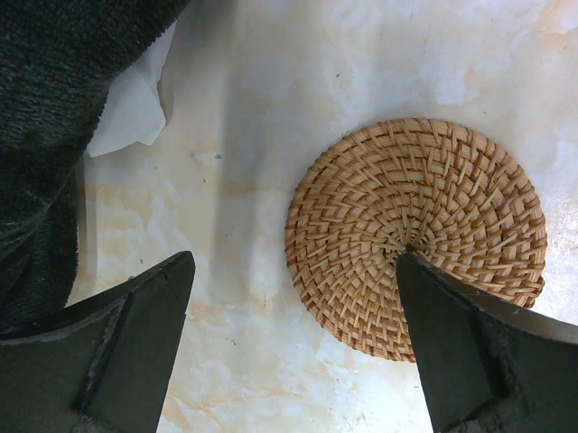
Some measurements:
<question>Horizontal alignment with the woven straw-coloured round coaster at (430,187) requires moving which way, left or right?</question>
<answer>right</answer>
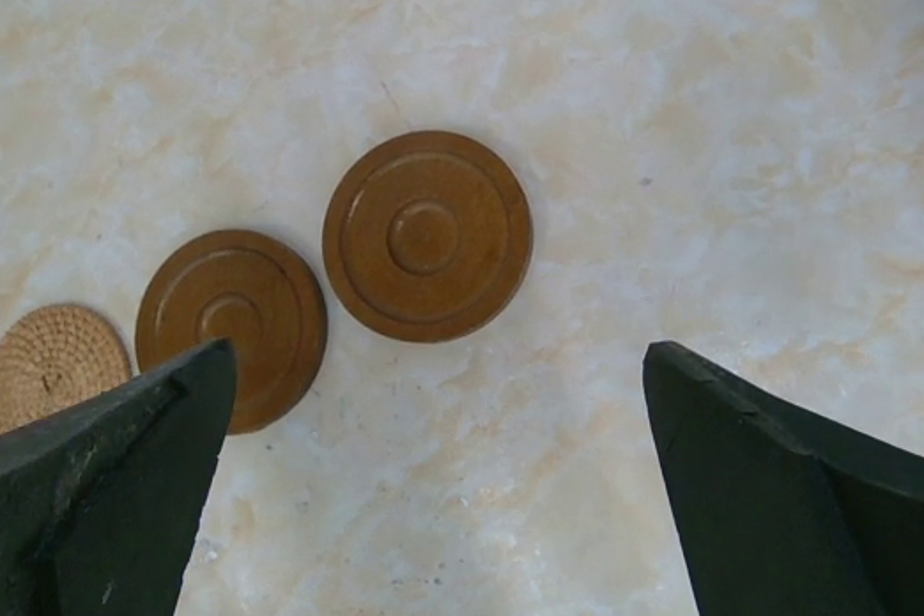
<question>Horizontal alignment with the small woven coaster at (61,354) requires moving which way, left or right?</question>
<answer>left</answer>
